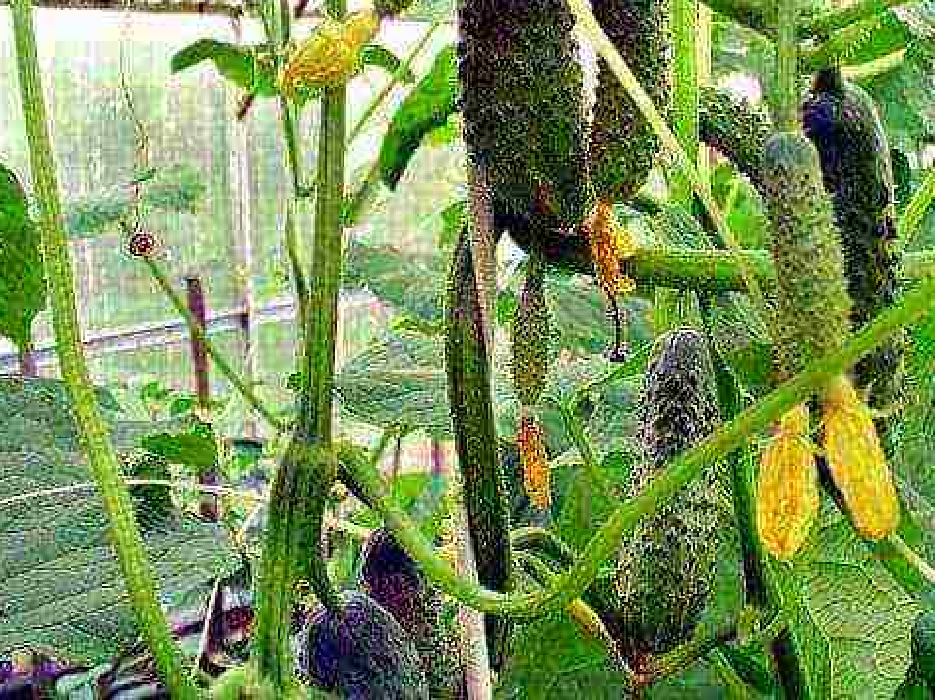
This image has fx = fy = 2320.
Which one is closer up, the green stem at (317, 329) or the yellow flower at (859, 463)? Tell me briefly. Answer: Going with the yellow flower.
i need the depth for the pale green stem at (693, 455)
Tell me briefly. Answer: Maybe 0.668 m.
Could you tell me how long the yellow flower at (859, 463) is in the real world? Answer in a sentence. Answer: That's around 0.045 m.
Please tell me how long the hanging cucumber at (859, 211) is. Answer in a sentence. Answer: It's about 0.110 m long.
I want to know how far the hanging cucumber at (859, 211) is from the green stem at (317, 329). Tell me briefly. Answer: roughly 0.179 m
